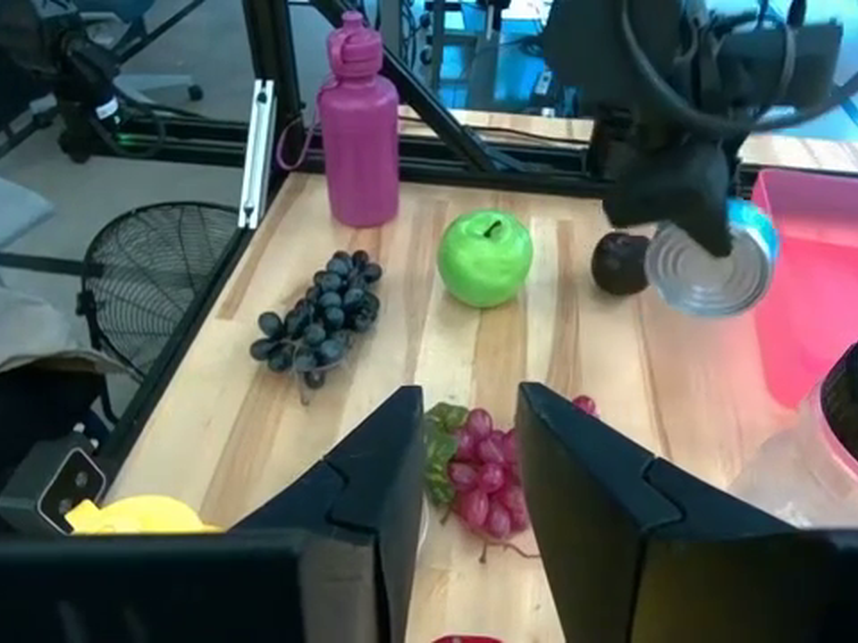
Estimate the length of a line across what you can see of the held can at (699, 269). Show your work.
Real size ≈ 8.6 cm
Edges: (653, 286), (779, 240)
Size in the image = √((779 − 653)² + (286 − 240)²) = 134 px
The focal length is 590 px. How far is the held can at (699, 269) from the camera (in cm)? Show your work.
Depth = focal length × real size / size in the image = 590 × 8.6 / 134 = 37.9 cm
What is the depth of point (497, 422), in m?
0.429
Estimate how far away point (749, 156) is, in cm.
71.0
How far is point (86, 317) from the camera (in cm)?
123.4
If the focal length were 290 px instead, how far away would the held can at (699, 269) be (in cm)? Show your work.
Depth = focal length × real size / size in the image = 290 × 8.6 / 134 = 18.6 cm
